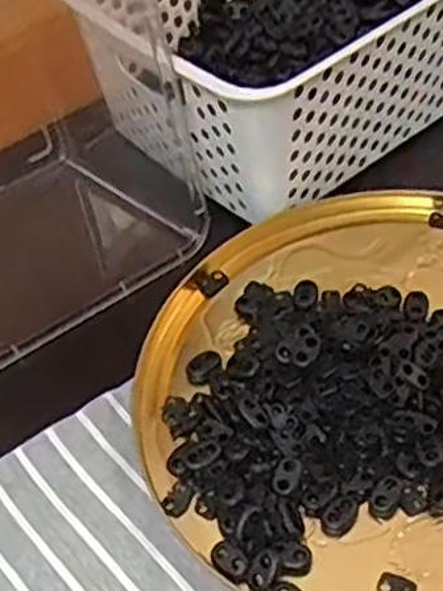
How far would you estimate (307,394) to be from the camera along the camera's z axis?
427mm

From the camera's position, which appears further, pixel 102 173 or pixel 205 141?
pixel 102 173

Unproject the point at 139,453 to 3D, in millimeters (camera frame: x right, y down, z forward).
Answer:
(-45, 86, 434)

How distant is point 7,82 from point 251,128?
0.215m

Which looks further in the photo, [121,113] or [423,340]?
[121,113]

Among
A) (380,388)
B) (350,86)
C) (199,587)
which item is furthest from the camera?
(350,86)

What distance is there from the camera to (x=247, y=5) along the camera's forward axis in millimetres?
654

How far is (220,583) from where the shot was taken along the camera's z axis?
375mm

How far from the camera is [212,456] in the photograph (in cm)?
41.3

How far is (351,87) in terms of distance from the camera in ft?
1.679

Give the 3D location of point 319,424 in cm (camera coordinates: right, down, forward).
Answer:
(5.1, 6.8, 41.7)

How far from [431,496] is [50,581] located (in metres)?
0.195

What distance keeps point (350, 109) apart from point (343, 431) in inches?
8.53

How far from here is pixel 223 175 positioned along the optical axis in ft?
1.752

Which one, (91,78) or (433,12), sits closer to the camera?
(433,12)

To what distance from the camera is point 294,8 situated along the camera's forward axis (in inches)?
25.43

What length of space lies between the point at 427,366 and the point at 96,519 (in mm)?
194

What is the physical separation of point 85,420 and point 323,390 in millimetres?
136

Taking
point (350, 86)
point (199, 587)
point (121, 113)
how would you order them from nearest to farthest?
point (199, 587)
point (350, 86)
point (121, 113)

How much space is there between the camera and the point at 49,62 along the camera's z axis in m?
0.616

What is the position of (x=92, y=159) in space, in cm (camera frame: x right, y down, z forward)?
(-9.2, -9.6, 61.8)

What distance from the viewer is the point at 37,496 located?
42.4 centimetres

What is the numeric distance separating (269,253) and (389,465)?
0.578 feet
